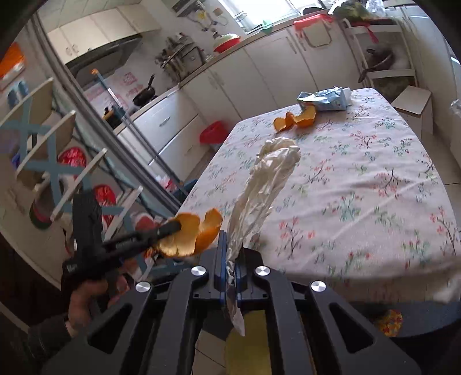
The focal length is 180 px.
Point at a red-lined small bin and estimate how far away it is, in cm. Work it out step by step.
Pixel: (215, 134)
Opposite edges: (207, 144), (223, 122)
Apparent size = √((223 − 207)² + (144 − 122)²) = 27 px
Physical size ≈ 24.6 cm
Depth = focal length × physical size / apparent size = 180 × 24.6 / 27 = 164.0 cm
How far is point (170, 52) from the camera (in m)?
1.490
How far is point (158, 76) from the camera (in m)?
1.737
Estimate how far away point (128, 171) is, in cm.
63.8
